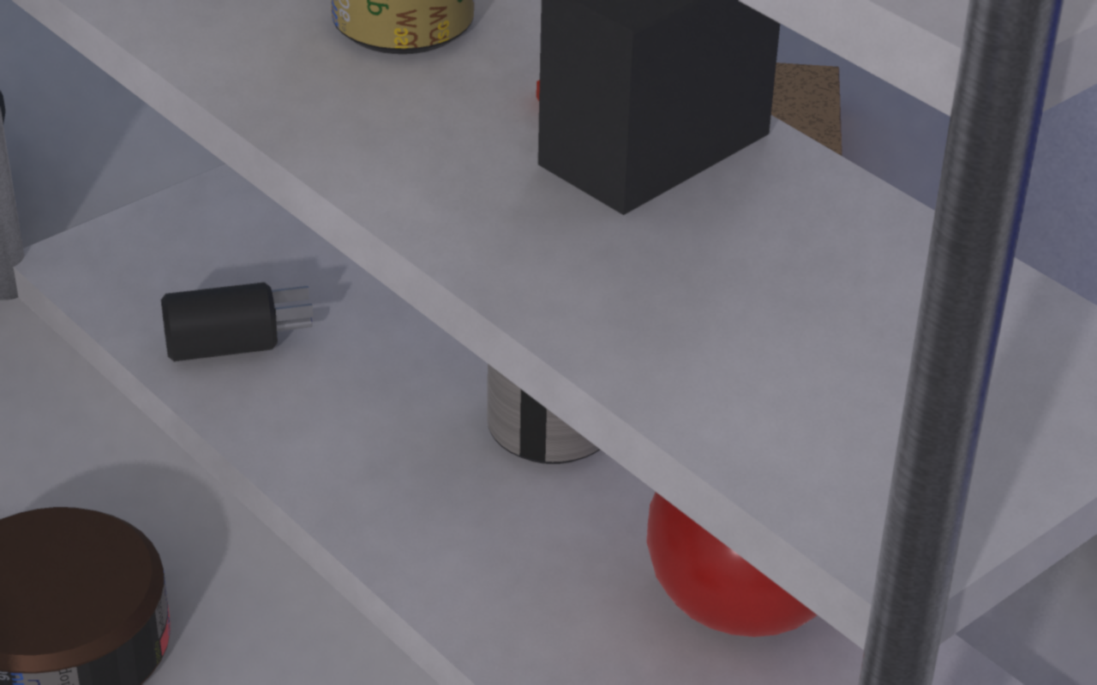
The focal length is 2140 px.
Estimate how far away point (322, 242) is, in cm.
98.2
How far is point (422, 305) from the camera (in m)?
0.690
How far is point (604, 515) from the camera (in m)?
0.843
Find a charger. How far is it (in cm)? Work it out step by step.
Location: (230, 319)
Endpoints: (163, 328), (312, 310)
Size in pixels = sqrt((312 - 163)^2 + (328 - 310)^2) = 150 px
True size: about 6.2 cm
Distance from the camera = focal length * true size / size in pixels = 2140 * 6.2 / 150 = 88.5 cm
